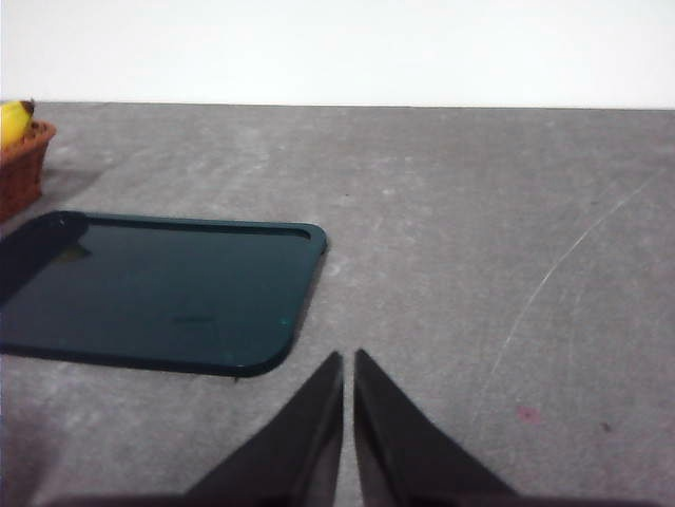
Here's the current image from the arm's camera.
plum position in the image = Not in this picture.
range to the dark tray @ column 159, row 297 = 334 mm.
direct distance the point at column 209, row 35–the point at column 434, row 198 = 431 mm.
